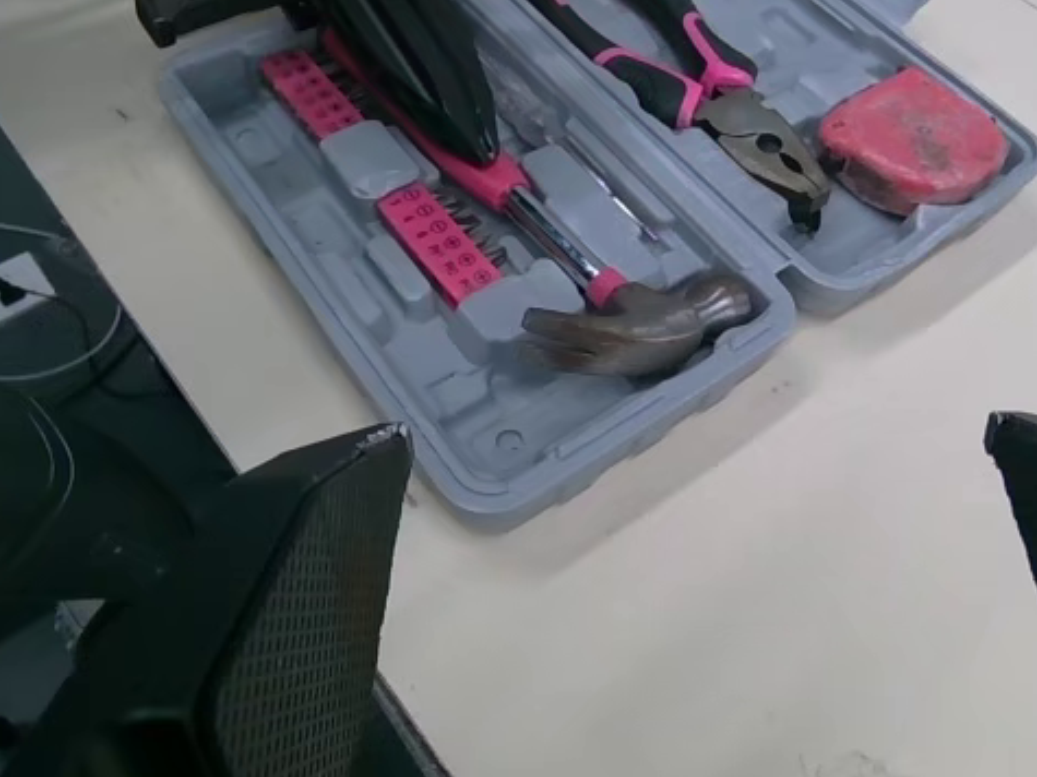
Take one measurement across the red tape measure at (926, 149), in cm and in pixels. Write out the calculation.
Actual size ≈ 5.9 cm
Opposite edges: (856, 93), (979, 191)
Size in pixels = sqrt((979 - 856)^2 + (191 - 93)^2) = 157 px
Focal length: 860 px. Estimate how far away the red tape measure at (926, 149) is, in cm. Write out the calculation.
Depth = focal length * actual size / size in pixels = 860 * 5.9 / 157 = 32.3 cm
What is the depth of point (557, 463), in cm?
22.7
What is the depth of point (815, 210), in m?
0.290
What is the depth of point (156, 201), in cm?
27.9
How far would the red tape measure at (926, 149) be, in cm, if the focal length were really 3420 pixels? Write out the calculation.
Depth = focal length * actual size / size in pixels = 3420 * 5.9 / 157 = 128.5 cm
